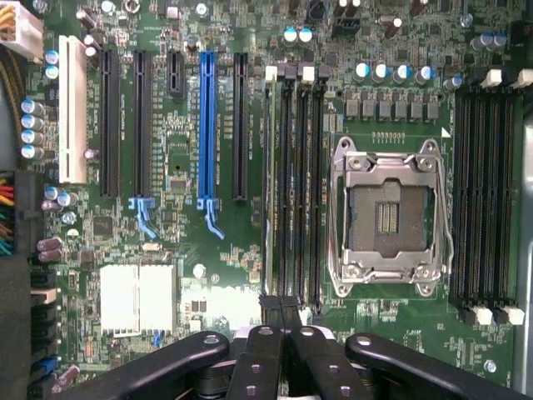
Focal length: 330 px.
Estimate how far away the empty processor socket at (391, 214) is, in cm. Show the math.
True size ≈ 8.5 cm
Opposite edges: (389, 283), (393, 152)
Apparent size = √((393 - 389)² + (283 - 152)²) = 131 px
Depth = focal length · true size / apparent size = 330 · 8.5 / 131 = 21.4 cm
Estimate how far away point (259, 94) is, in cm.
21.0
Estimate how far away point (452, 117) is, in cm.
21.5
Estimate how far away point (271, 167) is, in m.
0.211
